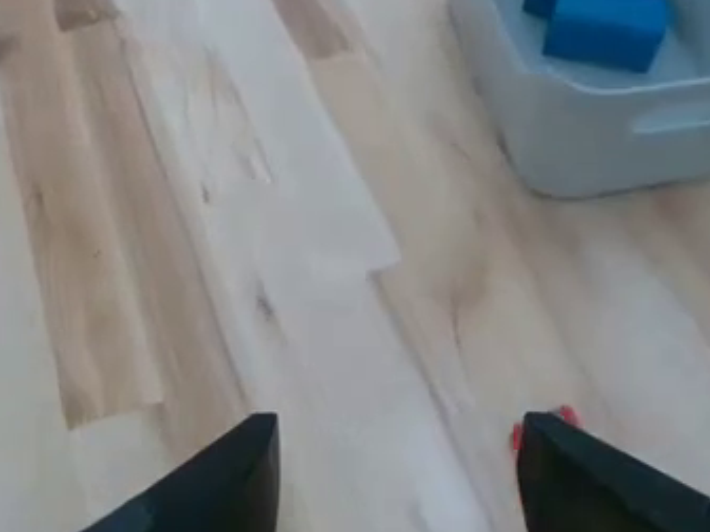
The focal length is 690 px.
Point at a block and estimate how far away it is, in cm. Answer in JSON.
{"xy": [607, 24], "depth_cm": 37.1}
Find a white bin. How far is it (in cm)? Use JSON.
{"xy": [607, 131], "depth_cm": 30.5}
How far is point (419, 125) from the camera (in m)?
0.382
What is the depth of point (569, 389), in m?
0.308
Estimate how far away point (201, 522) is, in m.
0.070
